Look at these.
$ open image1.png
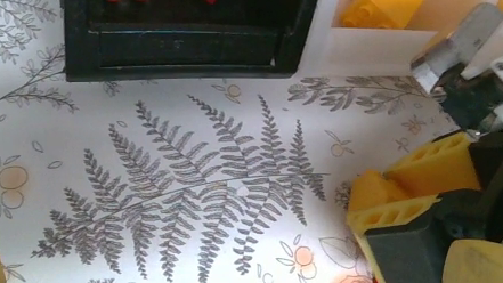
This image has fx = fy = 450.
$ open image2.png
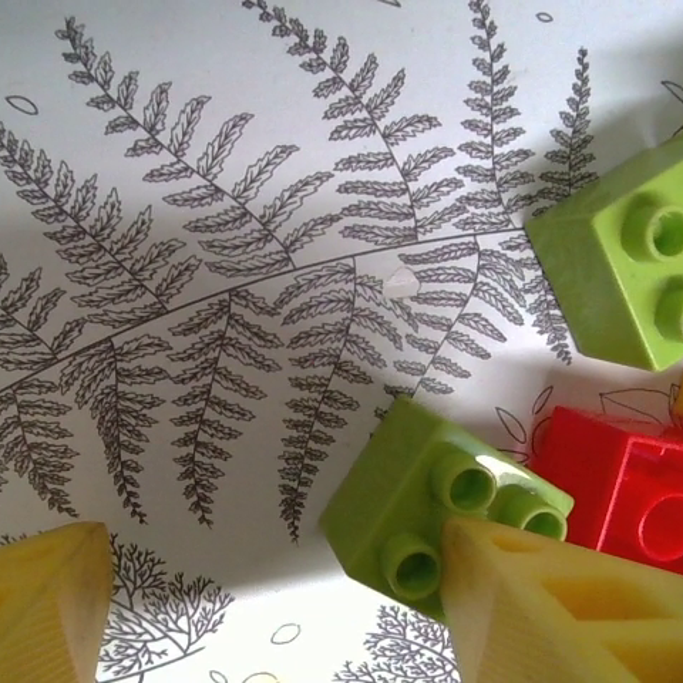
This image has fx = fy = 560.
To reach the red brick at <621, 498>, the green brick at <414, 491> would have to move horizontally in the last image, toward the right.
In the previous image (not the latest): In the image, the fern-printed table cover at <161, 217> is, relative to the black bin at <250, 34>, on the left.
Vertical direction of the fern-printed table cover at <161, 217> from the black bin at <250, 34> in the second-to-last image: down
